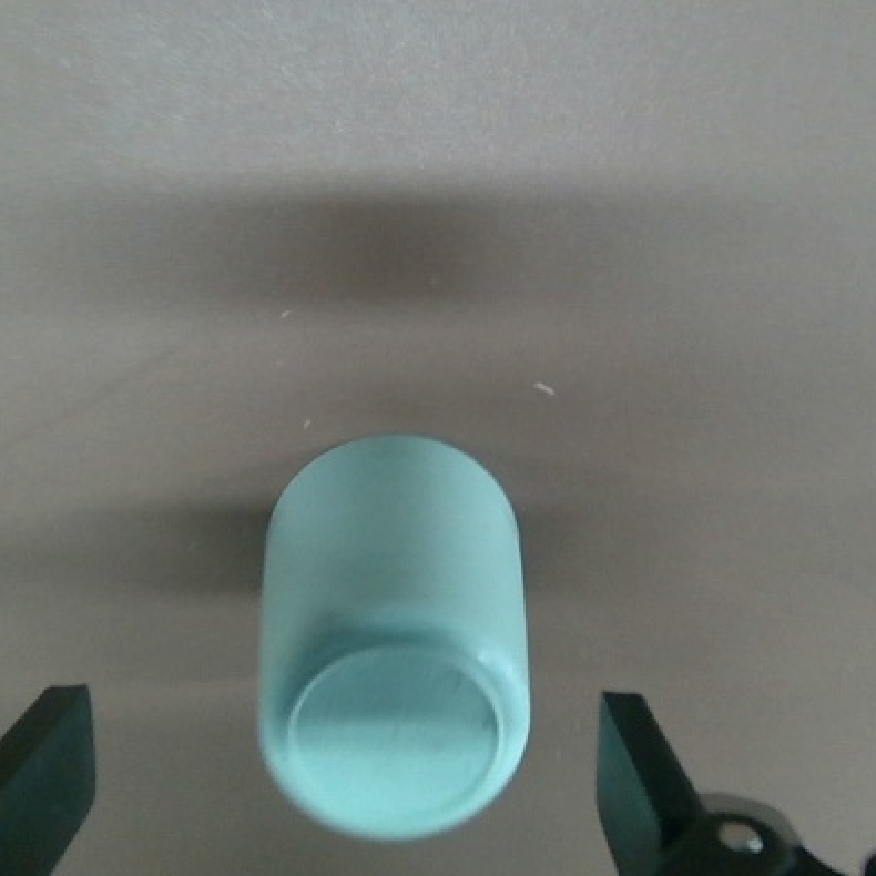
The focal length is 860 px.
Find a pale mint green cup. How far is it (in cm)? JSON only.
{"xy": [393, 661], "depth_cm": 16.8}
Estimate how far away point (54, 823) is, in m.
0.133
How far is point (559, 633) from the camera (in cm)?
26.6
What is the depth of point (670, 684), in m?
0.273
